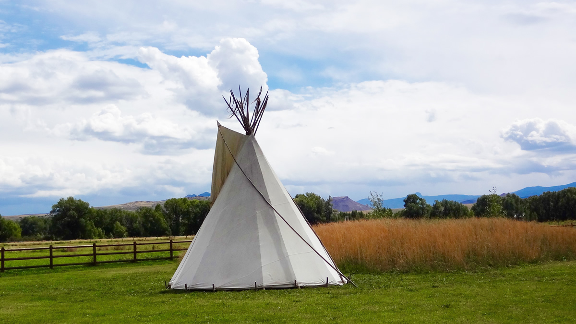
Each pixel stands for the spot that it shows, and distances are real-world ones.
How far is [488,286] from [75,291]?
9.30 metres

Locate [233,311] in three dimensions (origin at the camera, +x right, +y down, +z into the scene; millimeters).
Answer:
(-883, 2399, 7406)

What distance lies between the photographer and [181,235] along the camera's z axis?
185ft

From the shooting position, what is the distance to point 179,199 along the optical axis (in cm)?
7131

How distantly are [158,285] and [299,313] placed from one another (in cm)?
522

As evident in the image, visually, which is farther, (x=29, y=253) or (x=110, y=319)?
(x=29, y=253)

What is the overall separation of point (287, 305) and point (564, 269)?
7975mm

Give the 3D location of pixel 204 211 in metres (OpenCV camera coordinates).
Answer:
(-10.46, 6.17, 57.56)

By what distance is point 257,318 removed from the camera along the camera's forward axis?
6844mm

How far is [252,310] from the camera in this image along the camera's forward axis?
7.41m

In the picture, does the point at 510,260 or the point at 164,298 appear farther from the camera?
the point at 510,260

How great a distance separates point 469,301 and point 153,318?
518cm

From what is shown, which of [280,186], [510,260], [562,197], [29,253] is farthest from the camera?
[562,197]

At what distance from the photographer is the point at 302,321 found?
6605 millimetres

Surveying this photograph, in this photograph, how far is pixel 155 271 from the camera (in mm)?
15016

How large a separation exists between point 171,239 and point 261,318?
14.9m

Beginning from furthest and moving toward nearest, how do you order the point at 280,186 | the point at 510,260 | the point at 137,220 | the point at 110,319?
the point at 137,220 > the point at 510,260 > the point at 280,186 > the point at 110,319

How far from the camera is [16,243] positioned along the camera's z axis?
4300 centimetres

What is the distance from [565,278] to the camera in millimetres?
10023

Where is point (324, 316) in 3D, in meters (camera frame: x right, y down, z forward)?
(0.54, 2.31, 6.90)

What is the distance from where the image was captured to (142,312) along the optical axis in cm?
771

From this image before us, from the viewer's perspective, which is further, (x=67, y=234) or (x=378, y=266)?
(x=67, y=234)

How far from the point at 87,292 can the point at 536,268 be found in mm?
11290
